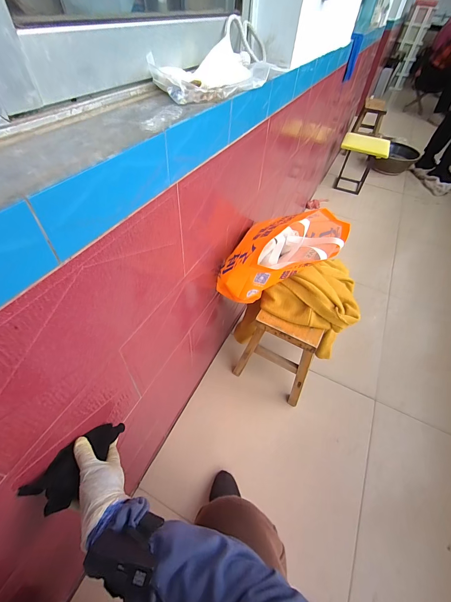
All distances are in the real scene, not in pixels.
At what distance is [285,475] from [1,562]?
69.0 cm

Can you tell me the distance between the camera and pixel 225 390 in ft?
3.191

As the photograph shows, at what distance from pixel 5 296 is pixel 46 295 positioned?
1.51 inches

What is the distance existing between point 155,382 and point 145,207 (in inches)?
16.15

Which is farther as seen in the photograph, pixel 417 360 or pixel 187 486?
pixel 417 360

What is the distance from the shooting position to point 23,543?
40.4cm

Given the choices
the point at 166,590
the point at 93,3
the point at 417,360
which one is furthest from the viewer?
the point at 417,360

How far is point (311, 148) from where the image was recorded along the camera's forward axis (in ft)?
4.046

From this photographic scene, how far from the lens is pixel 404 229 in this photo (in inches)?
66.31

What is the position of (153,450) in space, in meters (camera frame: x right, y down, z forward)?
(-0.214, 0.441, 0.813)

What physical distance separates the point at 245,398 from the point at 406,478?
532 mm

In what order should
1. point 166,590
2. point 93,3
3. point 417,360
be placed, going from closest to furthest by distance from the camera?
point 166,590 < point 93,3 < point 417,360

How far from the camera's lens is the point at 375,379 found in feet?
3.468

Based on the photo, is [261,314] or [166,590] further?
[261,314]

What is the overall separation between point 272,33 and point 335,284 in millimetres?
615

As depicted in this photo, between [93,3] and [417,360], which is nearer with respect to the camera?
[93,3]

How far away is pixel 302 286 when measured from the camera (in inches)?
28.40

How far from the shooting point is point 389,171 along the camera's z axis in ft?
7.102

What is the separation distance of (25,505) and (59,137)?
1.579ft

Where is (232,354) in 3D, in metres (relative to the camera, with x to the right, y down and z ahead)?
(0.029, 0.208, 1.068)

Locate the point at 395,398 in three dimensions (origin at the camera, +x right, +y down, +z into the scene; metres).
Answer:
(0.619, 0.354, 0.998)

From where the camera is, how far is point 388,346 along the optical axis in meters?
1.155

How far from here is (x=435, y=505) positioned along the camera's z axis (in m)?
0.791
